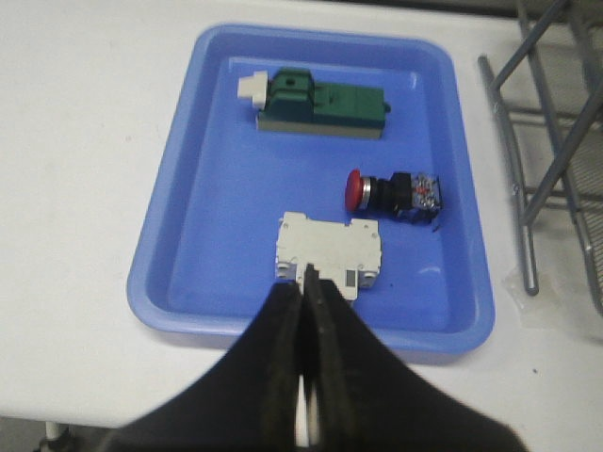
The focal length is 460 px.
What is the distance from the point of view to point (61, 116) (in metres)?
0.44

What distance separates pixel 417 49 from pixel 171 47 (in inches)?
10.24

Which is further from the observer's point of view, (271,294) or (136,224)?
(136,224)

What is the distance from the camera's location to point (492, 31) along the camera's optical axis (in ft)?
1.79

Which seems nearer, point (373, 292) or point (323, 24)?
point (373, 292)

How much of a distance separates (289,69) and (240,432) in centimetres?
39.8

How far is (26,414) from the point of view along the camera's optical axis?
30.3 cm

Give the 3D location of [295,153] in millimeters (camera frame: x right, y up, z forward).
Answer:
(-6, 48, 430)

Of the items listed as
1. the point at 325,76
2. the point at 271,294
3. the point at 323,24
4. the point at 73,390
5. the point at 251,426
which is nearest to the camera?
the point at 251,426

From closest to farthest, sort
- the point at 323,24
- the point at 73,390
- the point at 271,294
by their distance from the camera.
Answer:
1. the point at 271,294
2. the point at 73,390
3. the point at 323,24

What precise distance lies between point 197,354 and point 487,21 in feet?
1.62

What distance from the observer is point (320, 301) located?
10.2 cm

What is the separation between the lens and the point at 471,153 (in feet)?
1.47

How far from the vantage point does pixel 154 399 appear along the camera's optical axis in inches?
12.26

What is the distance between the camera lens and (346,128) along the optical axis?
1.419ft

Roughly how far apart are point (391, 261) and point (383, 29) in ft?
0.97

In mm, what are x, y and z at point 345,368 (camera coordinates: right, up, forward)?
(7, -26, 73)

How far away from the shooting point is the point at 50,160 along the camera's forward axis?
1.351 feet

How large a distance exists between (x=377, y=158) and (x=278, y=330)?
35.5 cm

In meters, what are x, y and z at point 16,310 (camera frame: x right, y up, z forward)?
(-0.209, -0.077, 0.340)

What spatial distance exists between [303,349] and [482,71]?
47.6 cm

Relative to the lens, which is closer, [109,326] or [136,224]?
[109,326]

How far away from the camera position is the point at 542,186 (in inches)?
14.06
